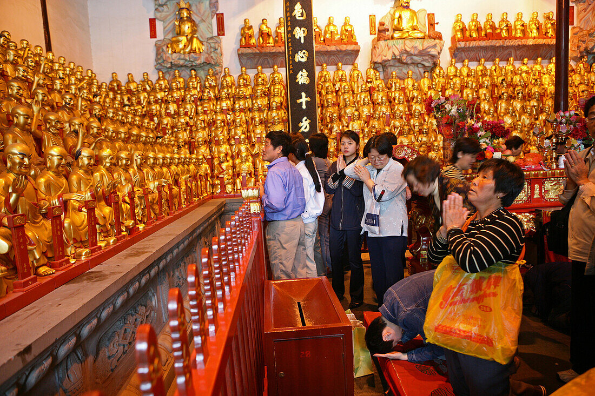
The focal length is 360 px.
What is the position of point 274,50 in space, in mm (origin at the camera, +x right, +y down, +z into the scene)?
(-447, -2873, 7059)

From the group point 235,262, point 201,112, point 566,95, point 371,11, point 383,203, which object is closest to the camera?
point 235,262

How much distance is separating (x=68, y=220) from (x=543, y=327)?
9.45ft

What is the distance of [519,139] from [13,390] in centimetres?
434

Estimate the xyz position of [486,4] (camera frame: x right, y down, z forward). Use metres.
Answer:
(4.02, -4.13, 7.74)

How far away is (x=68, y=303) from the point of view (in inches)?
45.8

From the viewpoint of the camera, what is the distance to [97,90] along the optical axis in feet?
17.5

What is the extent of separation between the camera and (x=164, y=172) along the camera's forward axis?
3.19 metres

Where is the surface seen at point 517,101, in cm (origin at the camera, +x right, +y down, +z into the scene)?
(416, -183, 686)

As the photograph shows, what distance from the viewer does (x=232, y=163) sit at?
5625 millimetres

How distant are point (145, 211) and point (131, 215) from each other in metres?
0.19

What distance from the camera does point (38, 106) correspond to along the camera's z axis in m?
2.80

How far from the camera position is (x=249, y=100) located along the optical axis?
260 inches

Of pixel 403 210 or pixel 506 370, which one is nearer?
pixel 506 370

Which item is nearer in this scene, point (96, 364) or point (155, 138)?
point (96, 364)

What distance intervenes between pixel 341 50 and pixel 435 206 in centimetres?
617

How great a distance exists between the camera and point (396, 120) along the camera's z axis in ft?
21.1

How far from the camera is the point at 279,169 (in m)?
2.32

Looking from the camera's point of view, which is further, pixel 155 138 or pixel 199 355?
pixel 155 138

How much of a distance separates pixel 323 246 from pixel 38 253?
8.20ft

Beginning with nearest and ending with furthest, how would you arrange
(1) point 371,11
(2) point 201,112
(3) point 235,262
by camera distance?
(3) point 235,262 → (2) point 201,112 → (1) point 371,11

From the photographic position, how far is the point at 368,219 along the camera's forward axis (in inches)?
96.3

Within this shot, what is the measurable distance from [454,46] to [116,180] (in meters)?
7.42
